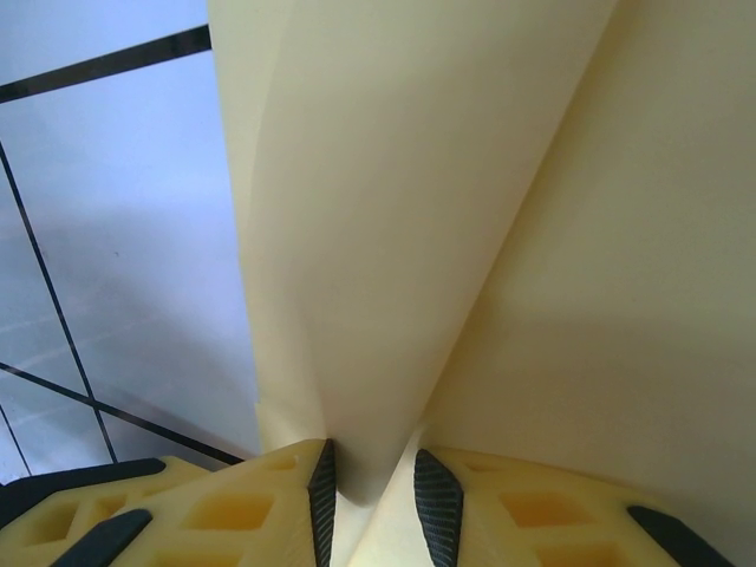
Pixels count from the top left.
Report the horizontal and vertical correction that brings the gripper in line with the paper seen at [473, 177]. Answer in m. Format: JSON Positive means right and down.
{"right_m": 0.010, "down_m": -0.058}
